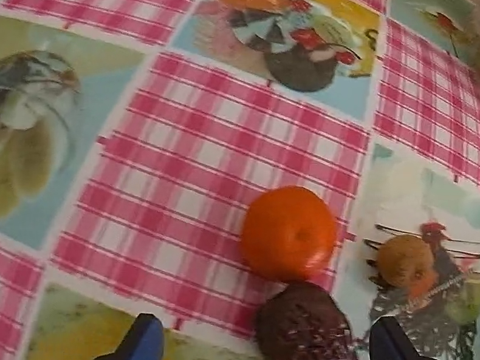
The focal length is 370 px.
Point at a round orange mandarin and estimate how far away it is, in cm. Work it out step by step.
Pixel: (289, 234)
Endpoints: (240, 228), (337, 240)
Size in the image = √((337 - 240)² + (240 - 228)²) = 98 px
True size ≈ 3.9 cm
Distance from the camera = focal length · true size / size in the image = 370 · 3.9 / 98 = 14.7 cm
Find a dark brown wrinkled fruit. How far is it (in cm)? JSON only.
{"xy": [309, 352], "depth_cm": 12.9}
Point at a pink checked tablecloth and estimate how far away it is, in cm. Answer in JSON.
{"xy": [160, 182], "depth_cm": 16.2}
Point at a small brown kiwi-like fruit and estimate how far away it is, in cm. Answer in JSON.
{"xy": [403, 261], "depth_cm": 16.0}
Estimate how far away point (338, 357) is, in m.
0.132
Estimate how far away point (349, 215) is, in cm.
18.2
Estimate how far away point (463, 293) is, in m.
0.189
